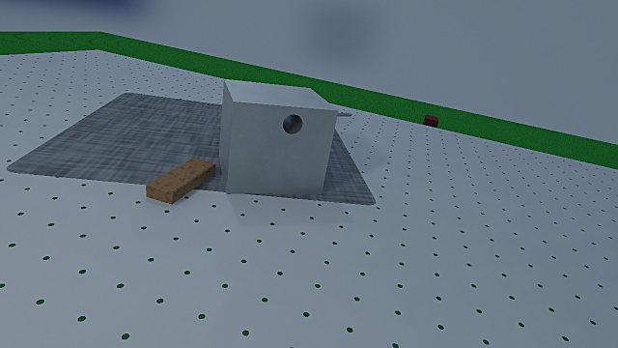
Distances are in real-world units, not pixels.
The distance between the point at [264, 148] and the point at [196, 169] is 5.5 cm.
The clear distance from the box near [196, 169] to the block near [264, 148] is 0.5 cm.
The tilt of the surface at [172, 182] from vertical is 90 degrees.
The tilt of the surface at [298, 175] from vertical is 0 degrees.
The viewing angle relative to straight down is 66 degrees.
